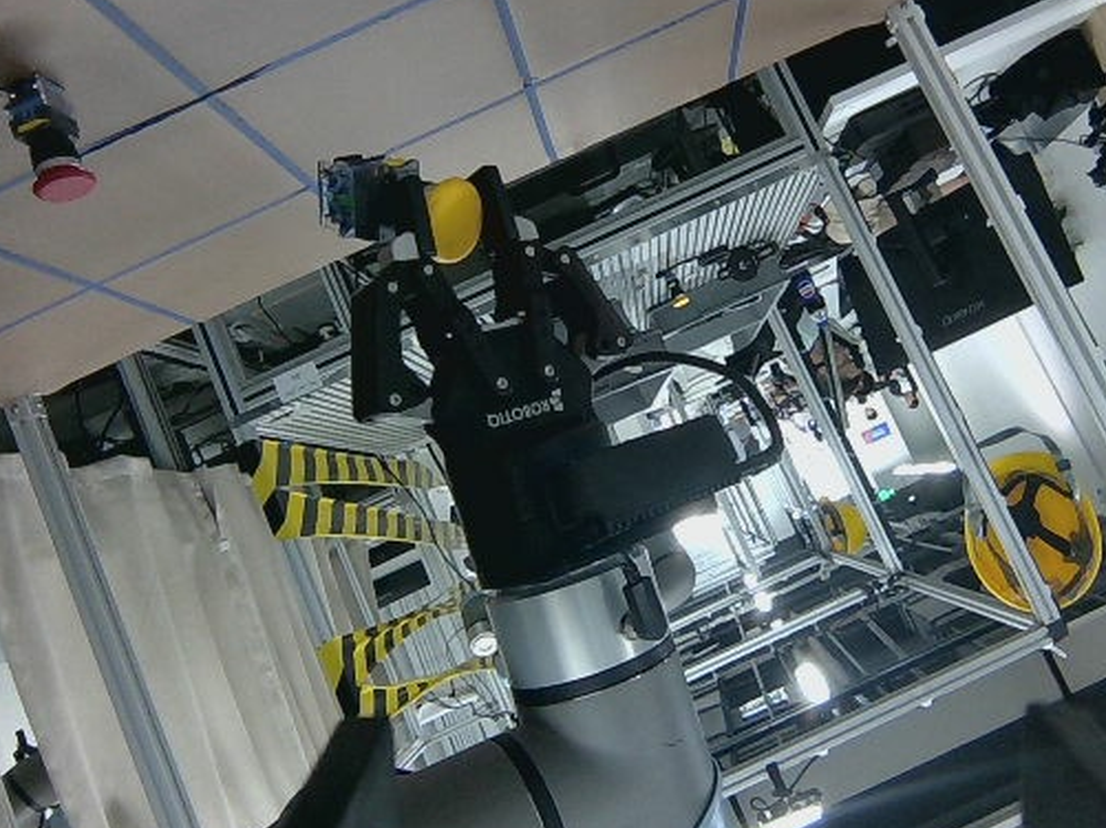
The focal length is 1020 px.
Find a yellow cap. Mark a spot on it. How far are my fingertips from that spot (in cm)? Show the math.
Where the fingertips would meet: at (700, 730), depth: about 16.0 cm
Yellow cap: at (455, 206), depth: about 45.3 cm
Forward = object depth - fingertip depth = 45.3 - 16.0 = 29.3 cm
Right of the fingertips: about -8.7 cm
Down from the fingertips: about -12.6 cm
Distance = sqrt(forward^2 + right^2 + down^2) = sqrt(29.3^2 + (-8.7)^2 + (-12.6)^2) = 33.1 cm
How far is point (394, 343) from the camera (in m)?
0.419
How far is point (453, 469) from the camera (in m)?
0.422
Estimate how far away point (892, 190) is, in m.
2.179
